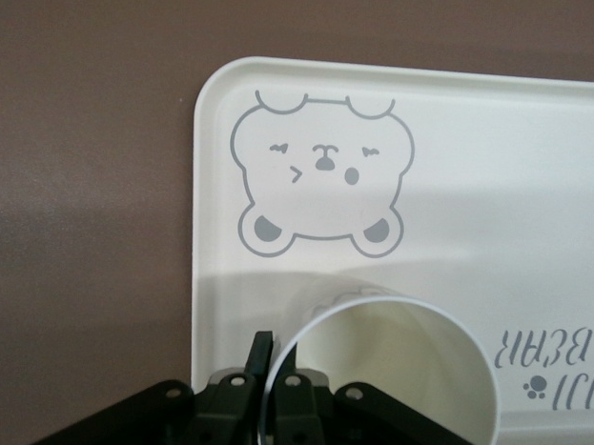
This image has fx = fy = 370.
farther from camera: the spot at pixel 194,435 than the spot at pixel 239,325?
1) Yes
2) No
2) No

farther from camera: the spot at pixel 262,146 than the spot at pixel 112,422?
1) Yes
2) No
1) Yes

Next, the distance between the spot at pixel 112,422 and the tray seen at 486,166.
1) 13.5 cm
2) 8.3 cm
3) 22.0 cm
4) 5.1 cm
3) 22.0 cm

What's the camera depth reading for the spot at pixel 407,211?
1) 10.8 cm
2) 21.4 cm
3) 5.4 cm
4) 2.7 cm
2) 21.4 cm

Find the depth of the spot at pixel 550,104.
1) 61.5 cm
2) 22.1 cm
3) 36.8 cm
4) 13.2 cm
2) 22.1 cm

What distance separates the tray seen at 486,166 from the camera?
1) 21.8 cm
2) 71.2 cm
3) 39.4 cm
1) 21.8 cm

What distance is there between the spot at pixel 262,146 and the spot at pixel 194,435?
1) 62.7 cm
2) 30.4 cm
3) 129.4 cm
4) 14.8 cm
4) 14.8 cm

